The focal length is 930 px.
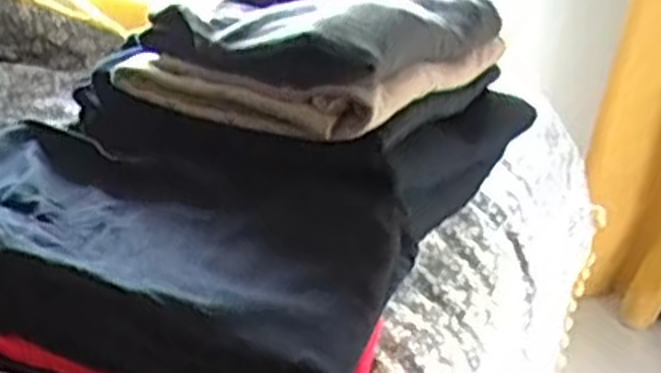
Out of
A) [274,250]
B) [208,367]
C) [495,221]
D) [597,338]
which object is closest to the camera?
[208,367]

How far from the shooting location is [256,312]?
19.03 inches

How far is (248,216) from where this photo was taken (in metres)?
0.568

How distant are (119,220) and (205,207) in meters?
0.055

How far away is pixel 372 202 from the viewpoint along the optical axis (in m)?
0.580

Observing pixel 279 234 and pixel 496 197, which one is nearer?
pixel 279 234

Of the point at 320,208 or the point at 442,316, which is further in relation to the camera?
the point at 442,316

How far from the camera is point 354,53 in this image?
22.72 inches

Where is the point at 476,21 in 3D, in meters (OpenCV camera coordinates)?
(0.107, -0.122, 0.708)

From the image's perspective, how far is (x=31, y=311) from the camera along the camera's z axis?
50.5 centimetres

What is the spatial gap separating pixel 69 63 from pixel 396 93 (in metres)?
0.504

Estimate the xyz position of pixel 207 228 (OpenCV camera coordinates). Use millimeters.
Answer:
(-75, 25, 568)

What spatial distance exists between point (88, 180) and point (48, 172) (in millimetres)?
30

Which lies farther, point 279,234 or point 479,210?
point 479,210

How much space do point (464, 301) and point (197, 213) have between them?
21.4 cm

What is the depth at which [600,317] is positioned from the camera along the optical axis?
155.3 centimetres

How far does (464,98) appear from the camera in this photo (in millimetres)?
702

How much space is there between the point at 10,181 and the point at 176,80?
141 mm

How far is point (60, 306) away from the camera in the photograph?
492 mm

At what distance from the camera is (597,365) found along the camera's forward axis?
147.4 centimetres

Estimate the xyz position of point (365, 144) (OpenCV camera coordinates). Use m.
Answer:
(0.022, -0.026, 0.592)

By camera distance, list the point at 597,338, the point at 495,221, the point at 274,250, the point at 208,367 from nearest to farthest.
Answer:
1. the point at 208,367
2. the point at 274,250
3. the point at 495,221
4. the point at 597,338

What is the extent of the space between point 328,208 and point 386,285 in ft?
0.199
